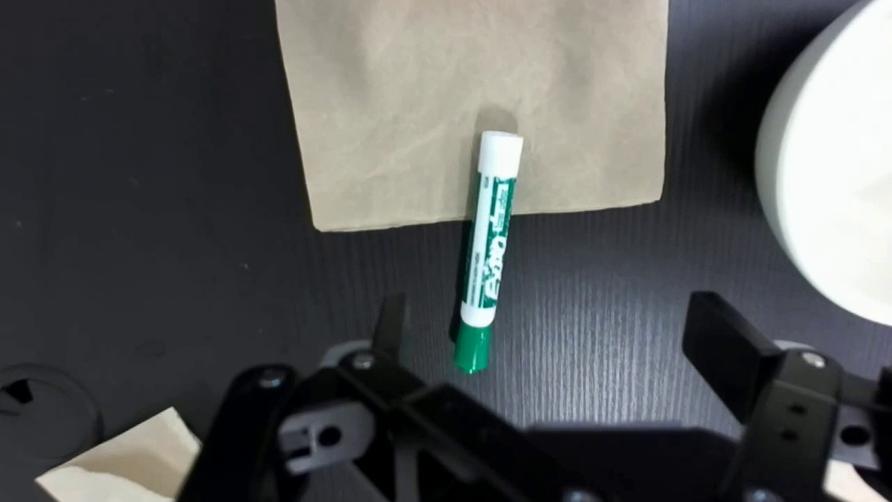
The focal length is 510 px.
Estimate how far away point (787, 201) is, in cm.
17.8
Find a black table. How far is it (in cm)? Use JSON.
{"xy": [160, 208], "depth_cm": 24.9}
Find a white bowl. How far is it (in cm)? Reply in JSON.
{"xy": [790, 160], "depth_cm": 17.5}
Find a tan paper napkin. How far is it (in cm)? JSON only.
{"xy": [419, 125], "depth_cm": 22.8}
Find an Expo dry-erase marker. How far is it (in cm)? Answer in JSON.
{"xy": [488, 244], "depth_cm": 22.8}
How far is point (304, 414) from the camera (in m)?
0.107
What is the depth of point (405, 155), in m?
0.232
